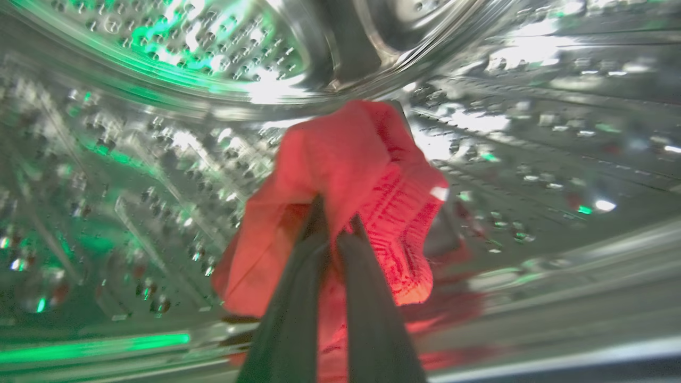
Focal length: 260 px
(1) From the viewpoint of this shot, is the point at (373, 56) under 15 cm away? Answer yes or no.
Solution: No
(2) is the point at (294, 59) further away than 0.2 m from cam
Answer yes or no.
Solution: Yes
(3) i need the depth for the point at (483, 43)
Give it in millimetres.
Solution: 288 mm
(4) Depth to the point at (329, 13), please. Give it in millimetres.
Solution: 271 mm
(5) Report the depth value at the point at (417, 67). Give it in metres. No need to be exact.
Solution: 0.33 m
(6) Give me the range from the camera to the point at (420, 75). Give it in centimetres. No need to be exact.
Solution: 33 cm
